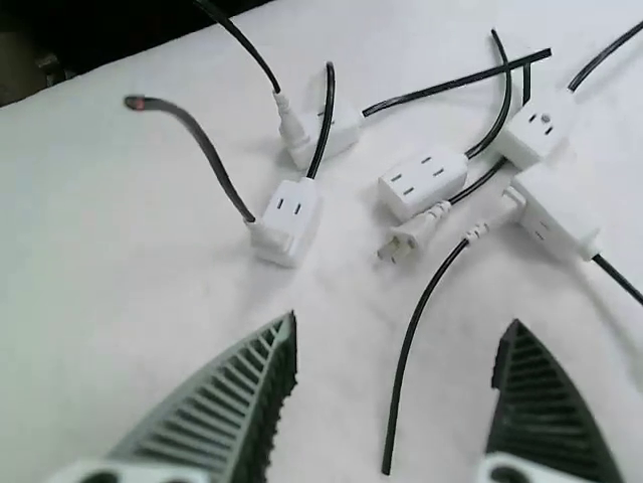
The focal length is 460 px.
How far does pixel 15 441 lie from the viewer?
26.9 centimetres

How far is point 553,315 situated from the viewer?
0.246 m

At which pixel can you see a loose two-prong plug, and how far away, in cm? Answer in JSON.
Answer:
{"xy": [407, 240], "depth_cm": 26.7}

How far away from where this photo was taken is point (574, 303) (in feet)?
0.811

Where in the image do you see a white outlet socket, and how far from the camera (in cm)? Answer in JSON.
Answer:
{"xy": [422, 181], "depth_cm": 27.4}

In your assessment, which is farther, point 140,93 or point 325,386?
point 140,93

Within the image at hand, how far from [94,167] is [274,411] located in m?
0.292

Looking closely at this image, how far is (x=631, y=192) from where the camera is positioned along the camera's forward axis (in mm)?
270

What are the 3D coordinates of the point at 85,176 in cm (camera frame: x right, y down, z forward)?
(-16.6, -4.3, 33.8)

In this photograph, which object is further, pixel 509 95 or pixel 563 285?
pixel 509 95

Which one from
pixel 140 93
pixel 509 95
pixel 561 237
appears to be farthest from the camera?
pixel 140 93

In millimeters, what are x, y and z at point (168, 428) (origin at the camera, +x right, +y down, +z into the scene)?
(-27, 37, 89)

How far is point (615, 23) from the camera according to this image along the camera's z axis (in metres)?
0.322

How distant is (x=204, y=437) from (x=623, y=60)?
0.355 meters

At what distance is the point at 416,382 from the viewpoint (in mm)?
243

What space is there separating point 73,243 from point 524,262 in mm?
291

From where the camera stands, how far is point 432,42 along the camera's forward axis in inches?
13.55

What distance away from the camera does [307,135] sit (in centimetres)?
30.5

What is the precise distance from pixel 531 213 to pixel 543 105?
0.077 meters
